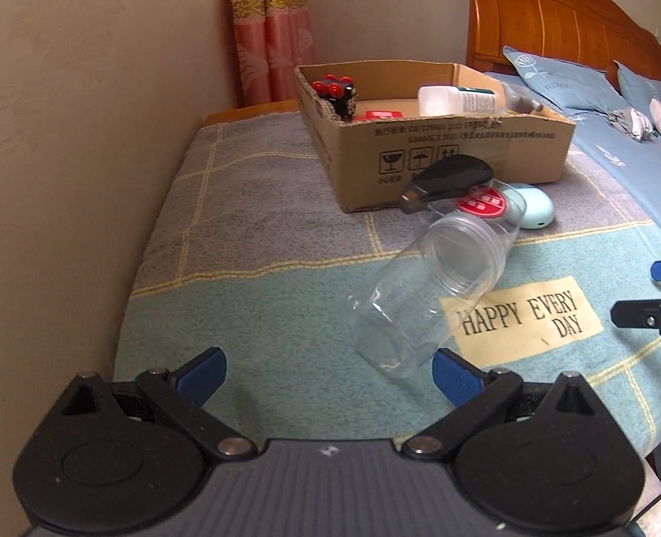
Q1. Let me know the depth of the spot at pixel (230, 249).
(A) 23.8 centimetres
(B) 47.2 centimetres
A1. A

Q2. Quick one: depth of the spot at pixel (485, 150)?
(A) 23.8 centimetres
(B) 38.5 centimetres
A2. A

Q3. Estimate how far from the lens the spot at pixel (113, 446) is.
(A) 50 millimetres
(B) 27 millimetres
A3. A

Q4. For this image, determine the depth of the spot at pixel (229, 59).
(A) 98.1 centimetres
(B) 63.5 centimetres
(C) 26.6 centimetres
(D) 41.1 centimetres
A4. B

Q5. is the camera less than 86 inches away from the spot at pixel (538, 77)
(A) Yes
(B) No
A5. A

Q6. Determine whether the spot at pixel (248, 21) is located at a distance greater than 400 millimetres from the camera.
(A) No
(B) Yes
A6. B

